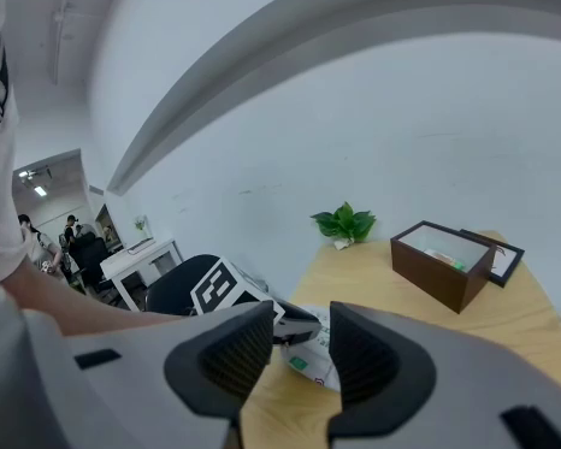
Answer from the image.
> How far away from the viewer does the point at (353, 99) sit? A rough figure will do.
0.43 meters
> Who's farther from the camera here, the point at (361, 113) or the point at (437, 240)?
The point at (361, 113)
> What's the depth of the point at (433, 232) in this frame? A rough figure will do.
0.37 meters
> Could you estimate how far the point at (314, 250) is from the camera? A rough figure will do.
0.74 meters
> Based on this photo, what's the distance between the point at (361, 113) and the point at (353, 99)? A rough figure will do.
0.05 meters
